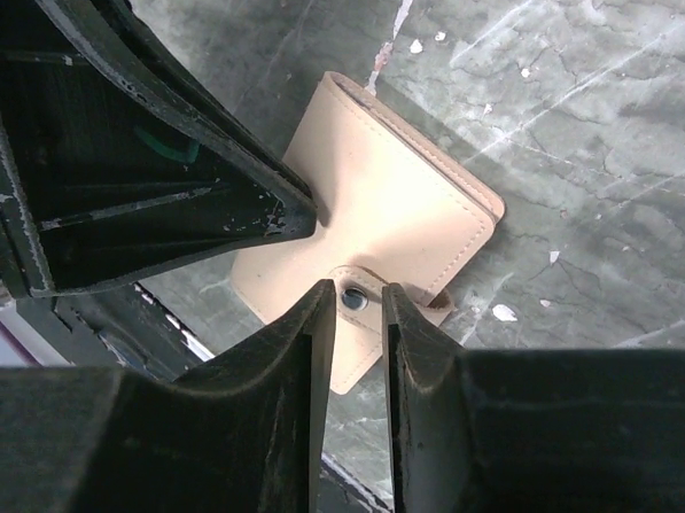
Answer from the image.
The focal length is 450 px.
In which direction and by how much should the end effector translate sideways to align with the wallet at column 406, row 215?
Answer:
Around 1.3 cm to the right.
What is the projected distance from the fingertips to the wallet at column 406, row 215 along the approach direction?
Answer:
About 1.6 cm.
